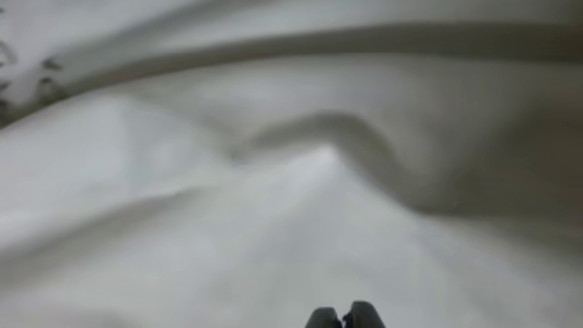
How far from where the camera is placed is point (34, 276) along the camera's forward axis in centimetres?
20.0

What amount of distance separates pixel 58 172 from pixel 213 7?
0.074m

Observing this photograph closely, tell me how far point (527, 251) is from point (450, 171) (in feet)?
0.073

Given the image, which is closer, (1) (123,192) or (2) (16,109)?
(1) (123,192)

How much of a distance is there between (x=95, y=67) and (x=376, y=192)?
91 mm

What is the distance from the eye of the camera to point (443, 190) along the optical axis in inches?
4.64

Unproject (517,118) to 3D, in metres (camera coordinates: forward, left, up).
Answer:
(0.107, -0.044, 0.009)

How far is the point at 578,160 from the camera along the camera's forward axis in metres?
0.103

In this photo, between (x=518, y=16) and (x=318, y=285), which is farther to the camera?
(x=318, y=285)

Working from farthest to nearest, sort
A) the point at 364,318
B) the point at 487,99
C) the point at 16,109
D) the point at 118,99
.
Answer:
1. the point at 16,109
2. the point at 118,99
3. the point at 487,99
4. the point at 364,318

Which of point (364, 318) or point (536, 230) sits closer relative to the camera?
point (364, 318)

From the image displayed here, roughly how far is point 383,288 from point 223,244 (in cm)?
4.5

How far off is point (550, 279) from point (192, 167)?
0.091 m

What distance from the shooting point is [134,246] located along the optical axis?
0.559ft

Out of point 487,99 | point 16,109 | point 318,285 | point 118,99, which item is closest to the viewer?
point 487,99

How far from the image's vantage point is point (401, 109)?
0.119 meters

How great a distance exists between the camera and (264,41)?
0.135 m

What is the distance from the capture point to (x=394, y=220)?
12.6cm

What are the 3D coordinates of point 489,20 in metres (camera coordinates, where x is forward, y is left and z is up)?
(0.107, -0.038, 0.028)

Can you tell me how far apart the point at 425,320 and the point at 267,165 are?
0.051 m

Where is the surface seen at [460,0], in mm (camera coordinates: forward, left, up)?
(109, -34, 32)

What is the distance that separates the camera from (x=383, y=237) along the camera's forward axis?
0.128 m

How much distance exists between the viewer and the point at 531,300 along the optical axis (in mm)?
113
